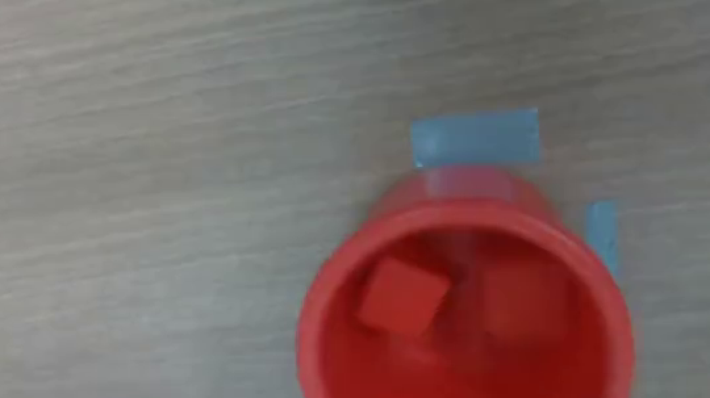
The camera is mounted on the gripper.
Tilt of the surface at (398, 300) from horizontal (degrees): 0 degrees
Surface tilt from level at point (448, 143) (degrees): 0 degrees
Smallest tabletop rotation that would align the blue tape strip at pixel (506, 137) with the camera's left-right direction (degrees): 5 degrees
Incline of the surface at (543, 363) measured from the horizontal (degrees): 85 degrees
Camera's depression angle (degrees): 71 degrees
